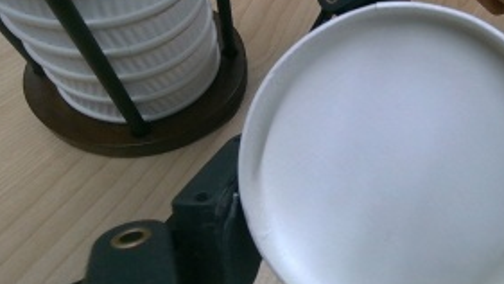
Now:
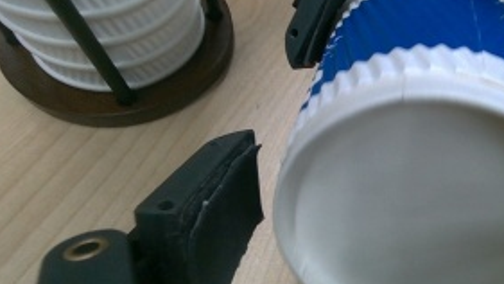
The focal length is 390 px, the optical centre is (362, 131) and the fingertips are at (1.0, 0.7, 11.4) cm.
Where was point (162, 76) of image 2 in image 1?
[176, 110]
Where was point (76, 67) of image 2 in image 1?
[95, 99]
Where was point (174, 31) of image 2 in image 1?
[191, 68]
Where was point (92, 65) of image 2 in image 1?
[109, 97]
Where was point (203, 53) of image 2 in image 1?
[216, 87]
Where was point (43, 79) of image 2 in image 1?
[64, 109]
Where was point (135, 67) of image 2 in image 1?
[150, 101]
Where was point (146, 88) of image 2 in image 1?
[159, 121]
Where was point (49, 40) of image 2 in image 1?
[72, 74]
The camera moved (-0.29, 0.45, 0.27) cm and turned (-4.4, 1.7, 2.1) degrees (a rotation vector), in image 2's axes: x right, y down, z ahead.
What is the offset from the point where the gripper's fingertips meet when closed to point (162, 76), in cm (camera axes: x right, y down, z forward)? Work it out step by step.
Same point in image 1: (176, 110)
Lens distortion: small
Corrected for the turn = (176, 110) rotated by (4.4, -1.7, -2.1) degrees = (159, 86)
Parallax in y = 86 - 76 = 10 px
Pixels from centre = 86 - 131 = -45 px
Depth = (focal length * move down - pixels from centre * move ahead) / parallax = (390 * 0.45 - (-45) * 0.27) / 10 = (175.5 - (-12.15)) / 10 = 187.65 / 10 = 18.8 cm
Right of the camera = (x - centre x) * depth / focal length = (162 - 362) * 18.8 / 390 = -9.6 cm
Down from the camera = (y - centre y) * depth / focal length = (76 - 131) * 18.8 / 390 = -2.7 cm
From the fingertips = (right, down, depth) - fingertips = (-9.6, -2.7, 18.8) - (1.0, 0.7, 11.4) = (-10.6, -3.4, 7.4) cm
Between the fingers? no
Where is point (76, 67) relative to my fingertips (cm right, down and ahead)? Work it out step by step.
Same point in image 1: (95, 99)
Lens distortion: small
Corrected for the turn = (95, 99) rotated by (4.4, -1.7, -2.1) degrees = (74, 78)
Parallax in y = 78 - 67 = 11 px
Pixels from centre = 78 - 131 = -53 px
Depth = (focal length * move down - pixels from centre * move ahead) / parallax = (390 * 0.45 - (-53) * 0.27) / 11 = (175.5 - (-14.31)) / 11 = 189.81 / 11 = 17.3 cm
Right of the camera: about -12.9 cm
Down from the camera: about -2.9 cm
From the fingertips = (right, down, depth) - fingertips = (-12.9, -2.9, 17.3) - (1.0, 0.7, 11.4) = (-13.9, -3.6, 5.9) cm
Between the fingers? no
